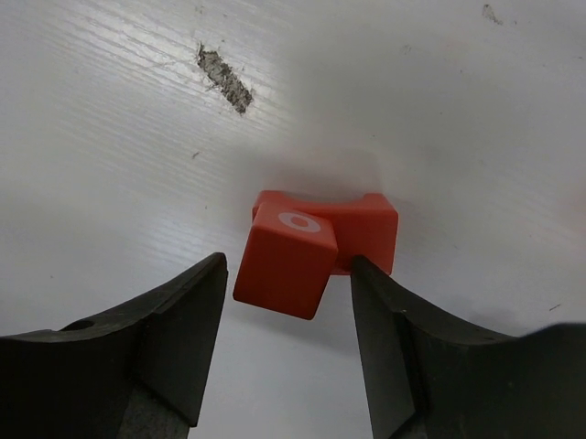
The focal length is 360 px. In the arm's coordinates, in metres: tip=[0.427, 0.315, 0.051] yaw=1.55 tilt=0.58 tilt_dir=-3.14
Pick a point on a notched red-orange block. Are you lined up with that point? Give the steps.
Notched red-orange block: pixel (366, 229)
Going straight down, the gripper lands at: (287, 262)
Offset right in the picture: about 0.032 m
Offset up in the picture: about 0.015 m
Picture right, in the arm's axes = (cos(yaw), sin(yaw)) = (cos(1.55), sin(1.55)) = (0.021, 1.000)
Picture up, in the arm's axes = (-sin(yaw), cos(yaw)) = (-1.000, 0.021)
Move = offset right * picture right + offset up * picture up = 0.032 * (0.021, 1.000) + 0.015 * (-1.000, 0.021) = (-0.014, 0.032) m
New position = tip + move = (0.427, 0.315) + (-0.014, 0.032) = (0.413, 0.347) m
Length of the move = sqrt((-0.014)^2 + 0.032^2) = 0.035 m
Lined up (within 0.02 m)? 0.035 >= 0.02, so no
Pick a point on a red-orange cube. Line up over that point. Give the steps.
Red-orange cube: pixel (279, 265)
Going straight down, the gripper lands at: (287, 262)
Offset right in the picture: about -0.001 m
Offset up in the picture: about 0.011 m
Picture right, in the arm's axes = (cos(yaw), sin(yaw)) = (cos(1.55), sin(1.55)) = (0.021, 1.000)
Picture up, in the arm's axes = (-sin(yaw), cos(yaw)) = (-1.000, 0.021)
Move = offset right * picture right + offset up * picture up = -0.001 * (0.021, 1.000) + 0.011 * (-1.000, 0.021) = (-0.011, -0.001) m
New position = tip + move = (0.427, 0.315) + (-0.011, -0.001) = (0.416, 0.314) m
Length of the move = sqrt((-0.011)^2 + (-0.001)^2) = 0.011 m
Lined up already (within 0.02 m)? 0.011 < 0.02, so yes
